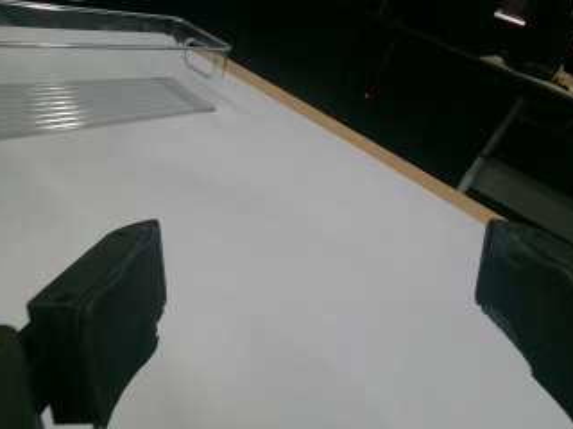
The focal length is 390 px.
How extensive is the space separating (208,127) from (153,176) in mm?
119

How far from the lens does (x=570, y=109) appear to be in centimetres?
95.9

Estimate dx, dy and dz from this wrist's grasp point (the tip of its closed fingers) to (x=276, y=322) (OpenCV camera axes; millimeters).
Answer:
(-15, 59, 123)

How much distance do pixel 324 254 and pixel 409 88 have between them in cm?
169.3

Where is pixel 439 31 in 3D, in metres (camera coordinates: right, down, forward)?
(0.589, -0.706, 1.489)

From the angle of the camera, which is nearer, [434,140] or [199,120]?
[199,120]

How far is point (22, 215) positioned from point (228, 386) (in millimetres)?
169

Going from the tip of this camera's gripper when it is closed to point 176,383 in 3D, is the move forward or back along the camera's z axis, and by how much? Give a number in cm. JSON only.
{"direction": "forward", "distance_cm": 7.4}

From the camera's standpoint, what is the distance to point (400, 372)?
23.2cm

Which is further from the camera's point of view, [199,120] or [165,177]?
[199,120]

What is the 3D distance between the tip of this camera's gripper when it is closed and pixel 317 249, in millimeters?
194

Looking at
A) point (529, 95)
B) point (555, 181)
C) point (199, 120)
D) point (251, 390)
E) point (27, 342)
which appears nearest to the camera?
point (27, 342)

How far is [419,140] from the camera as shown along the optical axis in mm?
1769

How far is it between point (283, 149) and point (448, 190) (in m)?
0.243

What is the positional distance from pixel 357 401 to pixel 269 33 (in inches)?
67.96

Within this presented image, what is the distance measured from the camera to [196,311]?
0.224m

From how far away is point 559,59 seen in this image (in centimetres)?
106.2

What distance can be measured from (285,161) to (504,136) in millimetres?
1496

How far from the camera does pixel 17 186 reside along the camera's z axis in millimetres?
261

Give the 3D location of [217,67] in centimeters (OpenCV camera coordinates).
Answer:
(-7.7, -16.4, 43.2)

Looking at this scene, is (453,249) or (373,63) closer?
(453,249)

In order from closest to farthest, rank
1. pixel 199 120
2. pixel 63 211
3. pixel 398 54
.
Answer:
pixel 63 211
pixel 199 120
pixel 398 54

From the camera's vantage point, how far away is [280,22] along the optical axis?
165.5cm

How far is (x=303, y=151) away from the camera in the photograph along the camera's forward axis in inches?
17.34

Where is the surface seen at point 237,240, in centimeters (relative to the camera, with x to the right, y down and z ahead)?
(-3.6, 1.9, 28.4)

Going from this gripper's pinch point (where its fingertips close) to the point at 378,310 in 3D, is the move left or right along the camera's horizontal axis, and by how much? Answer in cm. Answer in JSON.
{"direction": "right", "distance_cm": 5.5}

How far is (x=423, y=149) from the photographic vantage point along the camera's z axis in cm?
178.1
